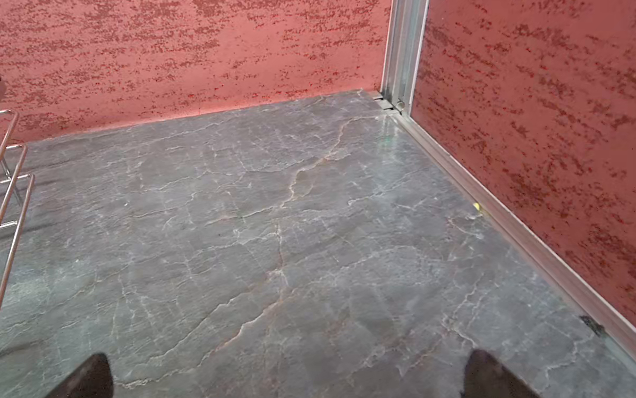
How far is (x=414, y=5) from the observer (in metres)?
0.447

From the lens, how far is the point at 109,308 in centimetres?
23.3

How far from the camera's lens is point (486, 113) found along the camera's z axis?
1.287 ft

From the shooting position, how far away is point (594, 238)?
1.034ft

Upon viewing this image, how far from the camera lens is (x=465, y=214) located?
311 millimetres

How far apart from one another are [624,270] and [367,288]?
0.656ft

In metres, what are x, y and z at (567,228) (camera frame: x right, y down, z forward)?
(0.213, 0.022, 0.337)

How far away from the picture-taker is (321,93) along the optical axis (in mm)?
506

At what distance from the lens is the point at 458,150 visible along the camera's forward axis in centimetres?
45.0

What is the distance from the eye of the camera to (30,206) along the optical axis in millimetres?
302

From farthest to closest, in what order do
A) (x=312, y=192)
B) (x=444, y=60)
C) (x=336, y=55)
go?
(x=336, y=55) → (x=444, y=60) → (x=312, y=192)

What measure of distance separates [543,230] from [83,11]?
0.505 meters

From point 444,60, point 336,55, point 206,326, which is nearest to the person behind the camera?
point 206,326

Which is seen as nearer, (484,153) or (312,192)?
(312,192)

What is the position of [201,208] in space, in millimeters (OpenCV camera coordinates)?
(-104, 7, 307)

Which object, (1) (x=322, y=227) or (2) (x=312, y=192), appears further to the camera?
(2) (x=312, y=192)

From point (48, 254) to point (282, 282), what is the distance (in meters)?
0.186

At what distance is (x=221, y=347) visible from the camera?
0.718 ft

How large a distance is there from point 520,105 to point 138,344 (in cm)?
36.6

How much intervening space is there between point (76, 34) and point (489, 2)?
431mm

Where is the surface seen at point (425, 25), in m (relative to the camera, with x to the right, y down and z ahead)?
(0.135, -0.208, 0.457)

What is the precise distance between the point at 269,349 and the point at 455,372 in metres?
0.106

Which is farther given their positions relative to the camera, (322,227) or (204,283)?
(322,227)
